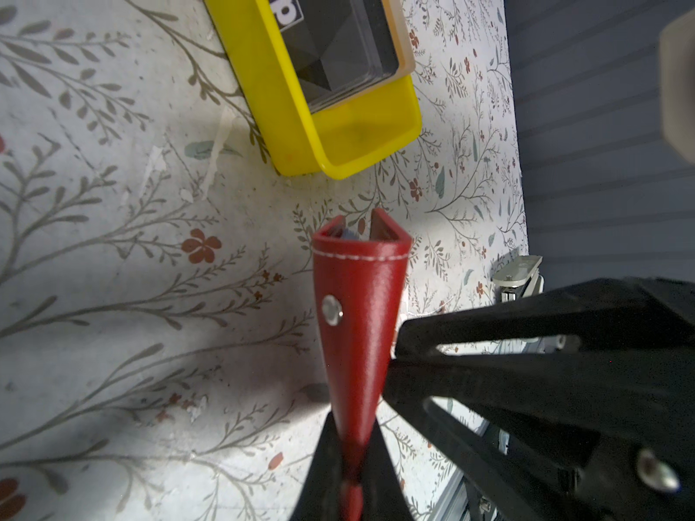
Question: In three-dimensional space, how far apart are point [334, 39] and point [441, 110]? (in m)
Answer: 0.200 m

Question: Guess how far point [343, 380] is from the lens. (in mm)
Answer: 71 mm

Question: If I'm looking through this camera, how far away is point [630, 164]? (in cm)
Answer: 45.3 cm

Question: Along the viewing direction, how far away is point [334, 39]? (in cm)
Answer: 12.4 cm

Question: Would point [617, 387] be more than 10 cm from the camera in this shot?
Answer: No

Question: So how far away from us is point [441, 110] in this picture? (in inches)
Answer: 11.4 in

